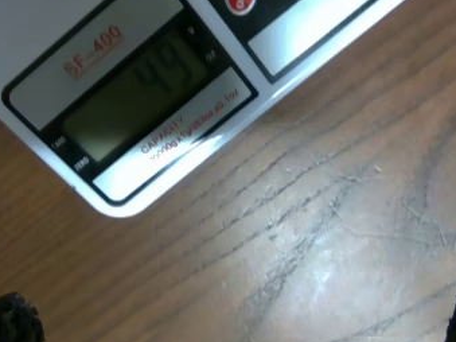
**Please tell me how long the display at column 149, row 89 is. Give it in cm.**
About 5.1cm.

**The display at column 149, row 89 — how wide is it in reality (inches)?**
About 0.8in.

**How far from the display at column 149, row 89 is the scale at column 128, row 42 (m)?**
About 0.017m.

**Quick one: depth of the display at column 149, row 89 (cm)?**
About 14.9cm.

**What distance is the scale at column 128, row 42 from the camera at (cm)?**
About 14.3cm.

